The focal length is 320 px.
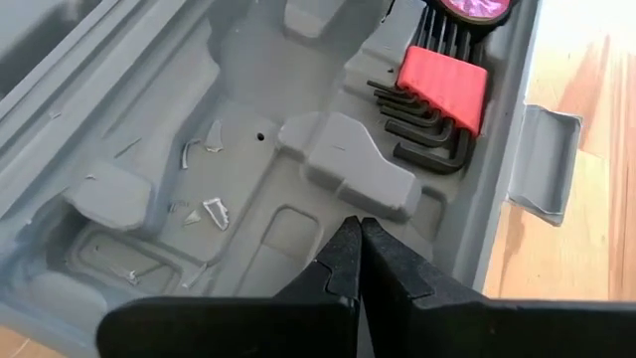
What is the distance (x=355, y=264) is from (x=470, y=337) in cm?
3.8

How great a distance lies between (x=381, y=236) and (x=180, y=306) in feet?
0.212

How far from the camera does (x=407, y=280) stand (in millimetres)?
65

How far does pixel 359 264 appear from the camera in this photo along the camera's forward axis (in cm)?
7.7

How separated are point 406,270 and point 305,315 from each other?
41 millimetres

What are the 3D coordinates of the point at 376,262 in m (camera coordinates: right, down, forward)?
(0.014, 0.020, 0.080)

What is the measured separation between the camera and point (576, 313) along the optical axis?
0.034 meters

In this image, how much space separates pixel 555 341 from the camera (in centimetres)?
3.5

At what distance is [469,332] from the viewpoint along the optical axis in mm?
37

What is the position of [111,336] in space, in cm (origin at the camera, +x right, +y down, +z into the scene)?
(-2.4, 1.8, 3.7)

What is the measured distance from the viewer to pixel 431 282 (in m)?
0.064

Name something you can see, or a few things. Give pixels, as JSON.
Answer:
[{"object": "red holder", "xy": [436, 94]}]

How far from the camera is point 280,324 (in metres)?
0.035

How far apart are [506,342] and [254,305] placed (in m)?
0.028

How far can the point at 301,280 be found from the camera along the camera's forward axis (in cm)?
6.6
